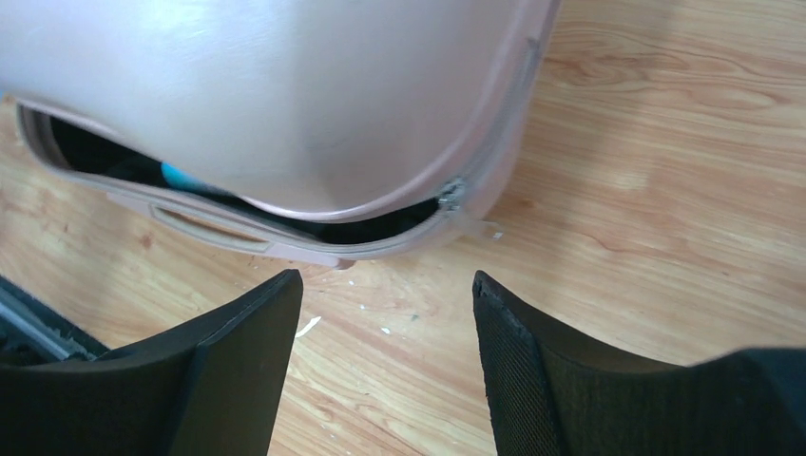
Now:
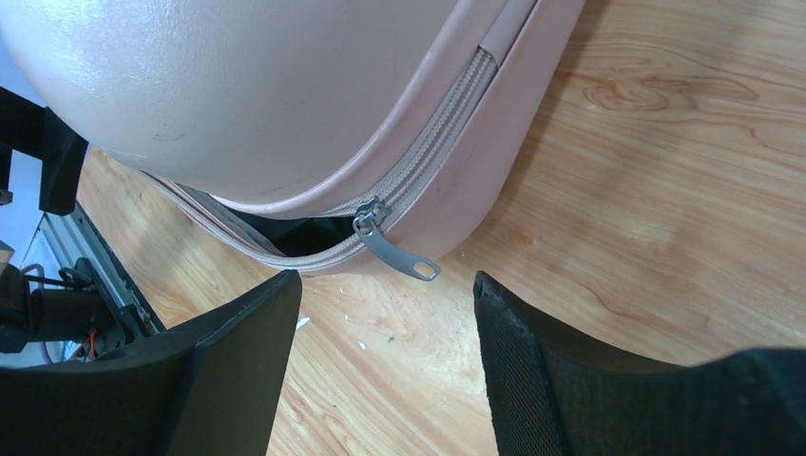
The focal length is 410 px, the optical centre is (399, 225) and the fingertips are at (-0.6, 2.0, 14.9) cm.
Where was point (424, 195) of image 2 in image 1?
[492, 170]
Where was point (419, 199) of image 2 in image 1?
[489, 174]
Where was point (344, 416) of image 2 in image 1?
[379, 401]
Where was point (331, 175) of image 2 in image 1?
[426, 166]
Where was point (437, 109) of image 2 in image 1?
[504, 95]
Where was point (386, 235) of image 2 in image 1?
[466, 208]
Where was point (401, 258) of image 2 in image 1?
[474, 226]
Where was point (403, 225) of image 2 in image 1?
[476, 199]
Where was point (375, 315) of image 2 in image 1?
[394, 299]
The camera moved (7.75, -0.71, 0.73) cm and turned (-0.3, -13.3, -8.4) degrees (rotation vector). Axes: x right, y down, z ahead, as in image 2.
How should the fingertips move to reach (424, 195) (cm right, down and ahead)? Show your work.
Same point in image 1: (492, 170)
Lens distortion: small
Corrected for the turn = (492, 170) rotated by (0.3, 13.3, 8.4) degrees = (608, 186)
Parallax in x = 608 - 424 = 184 px
Pixels from centre = 608 - 399 = 209 px
Depth = (focal length × move right - pixels from centre × move ahead) / parallax = (410 × 7.75 - 209 × 0.73) / 184 = (3177.5 - 152.57) / 184 = 3024.93 / 184 = 16.4 cm
Right of the camera = (x - centre x) × depth / focal length = (424 - 399) × 16.4 / 410 = 1.0 cm
Down from the camera = (y - centre y) × depth / focal length = (195 - 225) × 16.4 / 410 = -1.2 cm
From the fingertips = (right, down, depth) - fingertips = (1.0, -1.2, 16.4) - (-0.6, 2.0, 14.9) = (1.6, -3.2, 1.5) cm
Would the fingertips close on that exact spot? no
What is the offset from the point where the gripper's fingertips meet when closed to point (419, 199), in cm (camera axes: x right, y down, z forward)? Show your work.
Same point in image 1: (489, 174)
Lens distortion: small
Corrected for the turn = (489, 174) rotated by (0.3, 13.3, 8.4) degrees = (603, 190)
Parallax in x = 603 - 419 = 184 px
Pixels from centre = 603 - 399 = 204 px
Depth = (focal length × move right - pixels from centre × move ahead) / parallax = (410 × 7.75 - 204 × 0.73) / 184 = (3177.5 - 148.92) / 184 = 3028.58 / 184 = 16.5 cm
Right of the camera = (x - centre x) × depth / focal length = (419 - 399) × 16.5 / 410 = 0.8 cm
Down from the camera = (y - centre y) × depth / focal length = (199 - 225) × 16.5 / 410 = -1.0 cm
From the fingertips = (right, down, depth) - fingertips = (0.8, -1.0, 16.5) - (-0.6, 2.0, 14.9) = (1.4, -3.0, 1.6) cm
Would the fingertips close on that exact spot? no
